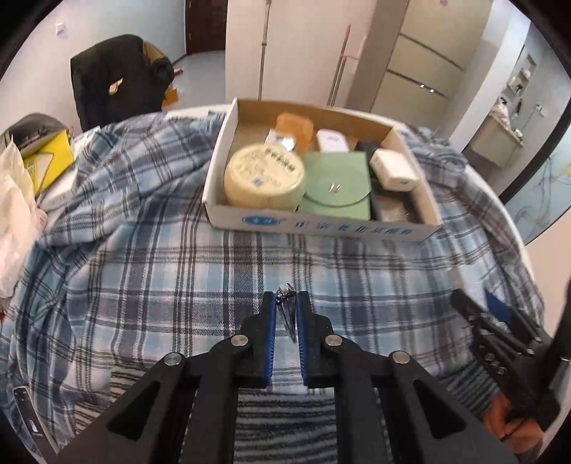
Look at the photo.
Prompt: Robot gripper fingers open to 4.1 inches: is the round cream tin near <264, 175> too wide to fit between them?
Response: no

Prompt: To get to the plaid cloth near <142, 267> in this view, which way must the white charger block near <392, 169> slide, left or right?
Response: left

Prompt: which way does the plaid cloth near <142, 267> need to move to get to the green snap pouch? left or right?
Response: right

